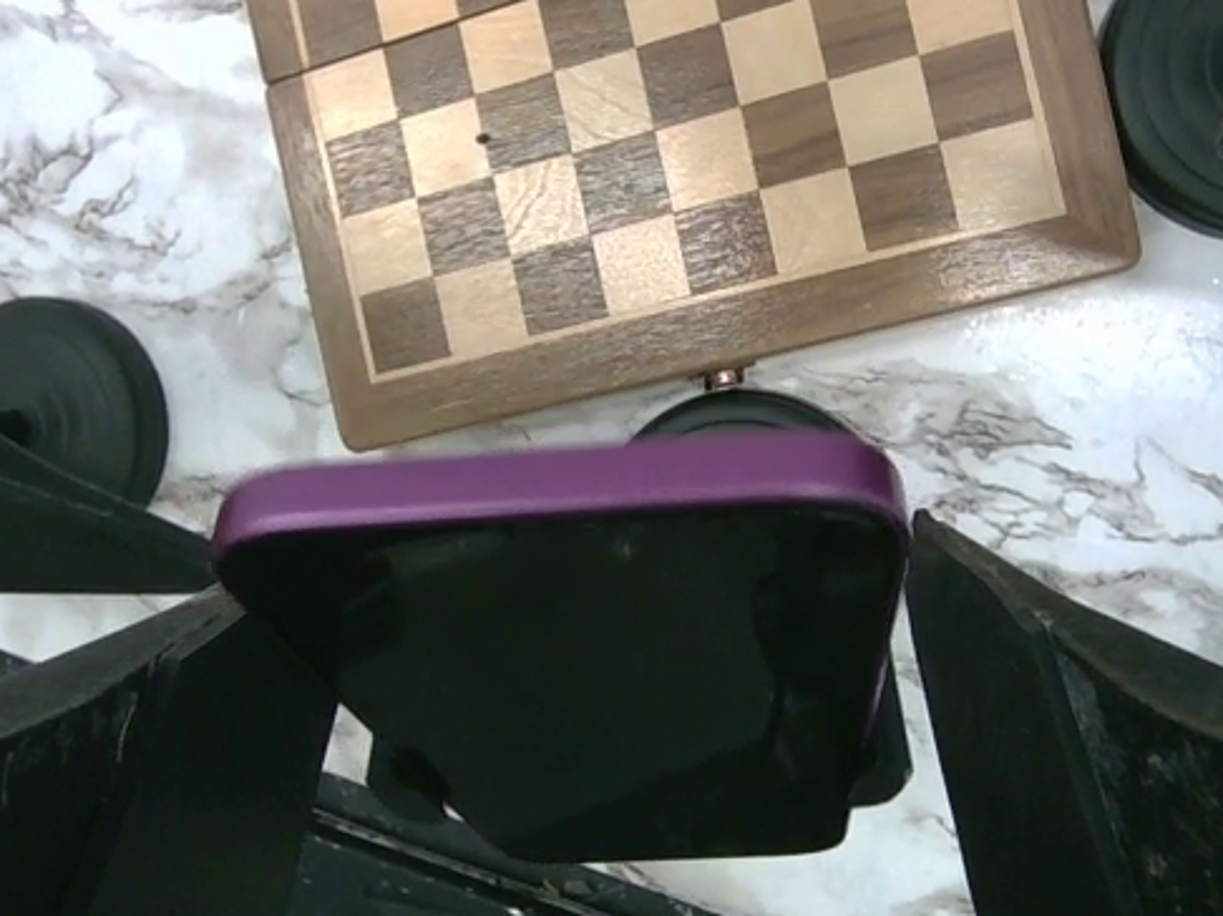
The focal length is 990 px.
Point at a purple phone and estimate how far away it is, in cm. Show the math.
Location: (610, 650)
Edges: (315, 662), (885, 637)
Size in the image = √((885 - 315)² + (662 - 637)²) = 571 px
Real size ≈ 7.2 cm
Depth = focal length × real size / size in the image = 990 × 7.2 / 571 = 12.5 cm
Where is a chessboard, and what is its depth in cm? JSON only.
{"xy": [650, 94], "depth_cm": 34.5}
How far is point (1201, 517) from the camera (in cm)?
33.7
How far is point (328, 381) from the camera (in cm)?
37.4
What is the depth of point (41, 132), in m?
0.424
